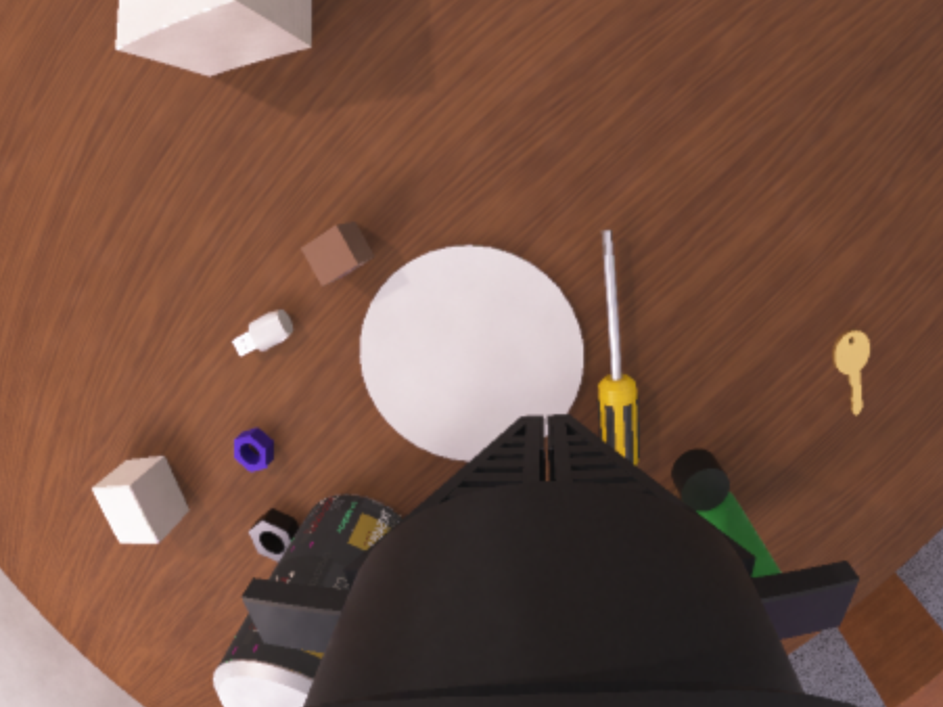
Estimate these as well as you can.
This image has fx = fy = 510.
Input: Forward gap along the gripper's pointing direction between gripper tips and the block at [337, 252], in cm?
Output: Approximately 7.2 centimetres
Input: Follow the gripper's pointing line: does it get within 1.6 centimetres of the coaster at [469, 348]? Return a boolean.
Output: False
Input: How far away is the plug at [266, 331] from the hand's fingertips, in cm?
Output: Approximately 15.0 centimetres
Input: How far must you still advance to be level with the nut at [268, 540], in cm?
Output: Approximately 8.6 centimetres
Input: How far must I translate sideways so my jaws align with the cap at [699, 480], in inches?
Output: Right 2.9 inches
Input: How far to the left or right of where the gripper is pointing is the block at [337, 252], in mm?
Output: Left 81 millimetres
